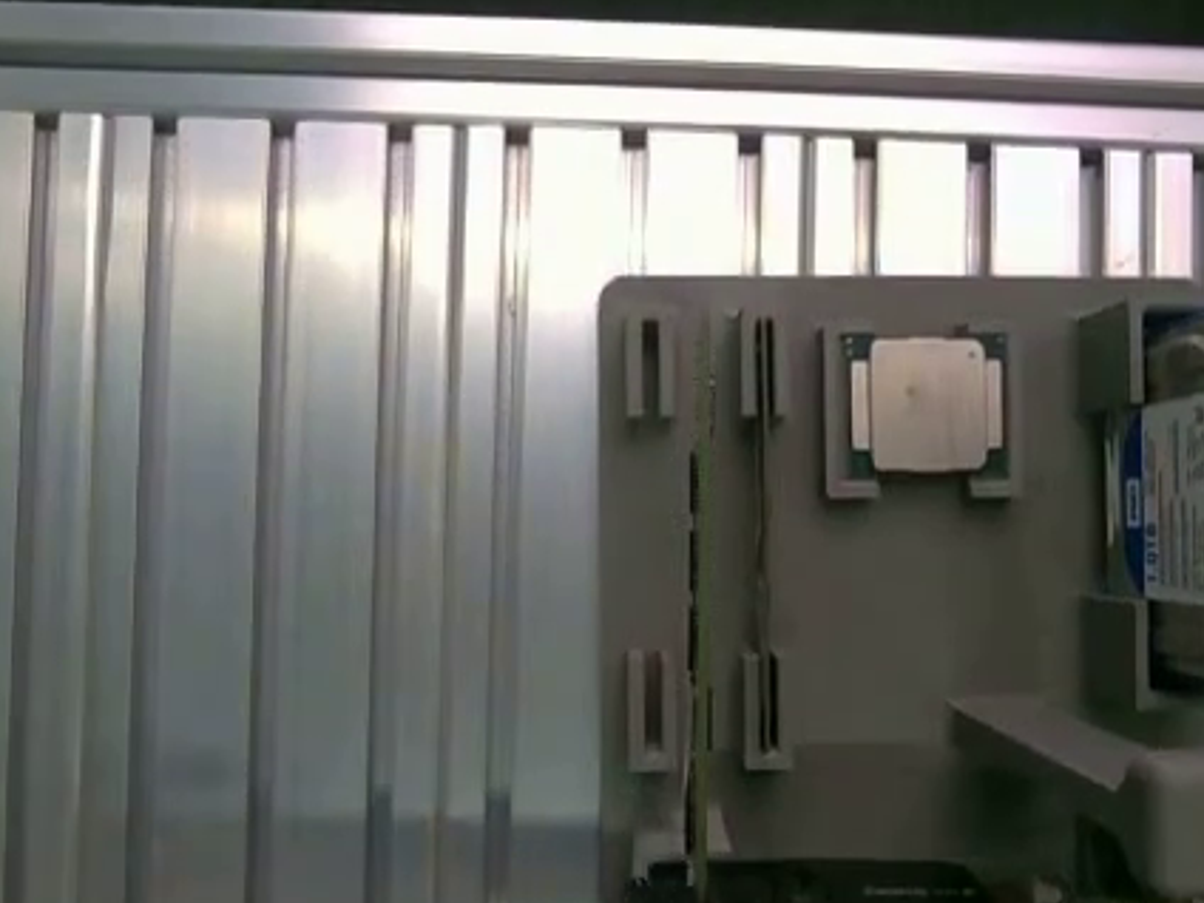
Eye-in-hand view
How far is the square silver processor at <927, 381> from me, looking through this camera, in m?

Approximately 0.360 m.

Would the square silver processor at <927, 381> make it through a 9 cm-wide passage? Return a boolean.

true

